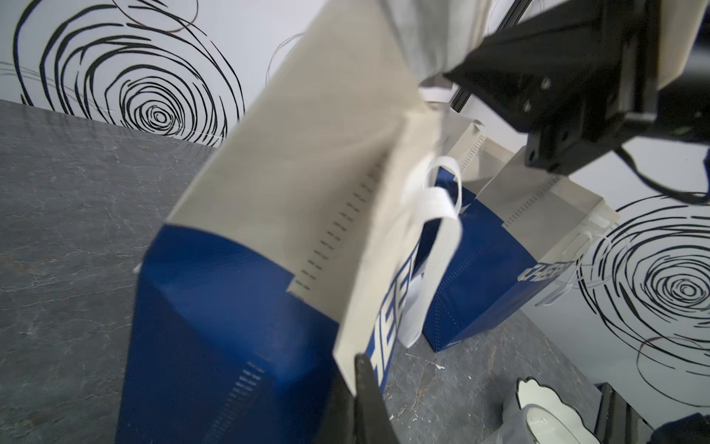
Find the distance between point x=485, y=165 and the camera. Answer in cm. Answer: 41.5 centimeters
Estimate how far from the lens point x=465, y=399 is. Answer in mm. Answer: 339 millimeters
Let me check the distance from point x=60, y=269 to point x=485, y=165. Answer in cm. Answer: 54.1 centimeters
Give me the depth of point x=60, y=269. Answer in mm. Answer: 226 millimeters
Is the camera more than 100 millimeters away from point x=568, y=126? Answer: yes
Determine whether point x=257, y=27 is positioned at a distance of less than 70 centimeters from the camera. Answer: yes
